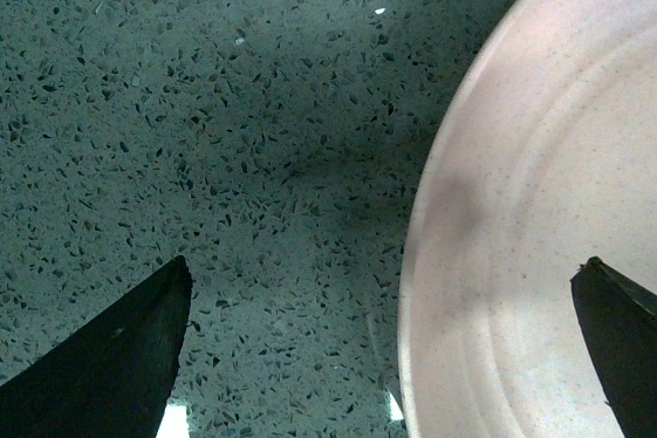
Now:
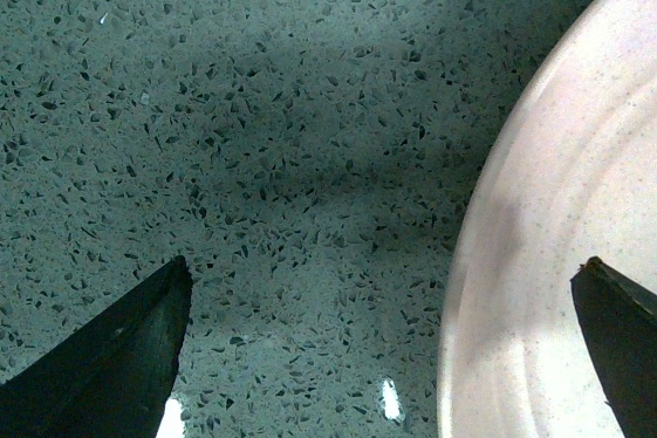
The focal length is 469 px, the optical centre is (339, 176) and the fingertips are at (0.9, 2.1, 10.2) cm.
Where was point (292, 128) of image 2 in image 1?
[270, 106]
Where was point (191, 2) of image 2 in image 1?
out of view
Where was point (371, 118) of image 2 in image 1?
[343, 97]
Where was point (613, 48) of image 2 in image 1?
[561, 28]
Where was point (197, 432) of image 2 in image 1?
[186, 388]
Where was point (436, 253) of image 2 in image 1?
[405, 221]
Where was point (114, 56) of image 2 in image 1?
[107, 43]
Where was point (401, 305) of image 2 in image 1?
[374, 270]
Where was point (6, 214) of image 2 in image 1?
[11, 188]
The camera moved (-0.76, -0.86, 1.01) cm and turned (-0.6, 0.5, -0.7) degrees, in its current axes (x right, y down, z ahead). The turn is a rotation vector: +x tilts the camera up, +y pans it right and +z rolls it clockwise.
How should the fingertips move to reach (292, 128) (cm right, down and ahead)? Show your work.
In image 1: (270, 106)
Lens distortion: small
Without the rotation = (270, 106) rotated by (0.6, -0.5, 0.7) degrees = (267, 100)
Shift in y = 100 - 128 = -28 px
Pixels from centre = 100 - 176 = -76 px
Depth = (focal length * move down - pixels from centre * move ahead) / shift = (469 * (-0.86) - (-76) * 1.01) / (-28) = (-403.34 - (-76.76)) / (-28) = -326.58 / (-28) = 11.7 cm
Right of the camera = (x - centre x) * depth / focal length = (292 - 339) * 11.7 / 469 = -1.2 cm
Down from the camera = (y - centre y) * depth / focal length = (128 - 176) * 11.7 / 469 = -1.2 cm
From the fingertips = (right, down, depth) - fingertips = (-1.2, -1.2, 11.7) - (0.9, 2.1, 10.2) = (-2.1, -3.3, 1.5) cm
Between the fingers? no
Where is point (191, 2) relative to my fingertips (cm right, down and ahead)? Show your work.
In image 1: out of view, so can't triangulate
Depth ≈ 11.3 cm
Right of the camera = (x - centre x) * depth / focal length = (191 - 339) * 11.3 / 469 = -3.6 cm
Down from the camera = (y - centre y) * depth / focal length = (2 - 176) * 11.3 / 469 = -4.2 cm
From the fingertips = (right, down, depth) - fingertips = (-3.6, -4.2, 11.3) - (0.9, 2.1, 10.2) = (-4.5, -6.3, 1.1) cm
Between the fingers? no
